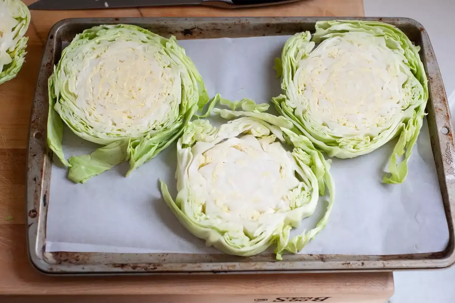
The overall length of the white parchment paper near (163,233) works out to 39.4 cm.
The real-world width of the sliced cabbage wedge near (248,181) is close to 16.6 cm.
